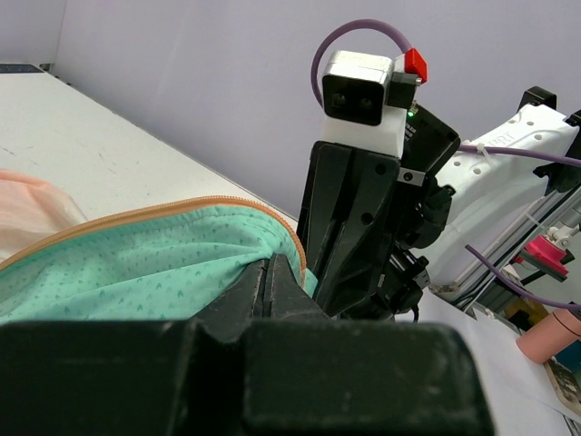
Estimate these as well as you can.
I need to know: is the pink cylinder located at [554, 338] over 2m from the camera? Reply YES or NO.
NO
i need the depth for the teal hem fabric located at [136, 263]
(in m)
The depth is 0.155m.
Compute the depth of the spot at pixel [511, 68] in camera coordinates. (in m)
Maybe 0.618m.
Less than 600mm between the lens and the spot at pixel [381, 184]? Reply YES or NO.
YES
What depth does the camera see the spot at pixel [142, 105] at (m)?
That's 0.777m.
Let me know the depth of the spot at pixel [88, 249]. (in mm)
It's 165mm away.
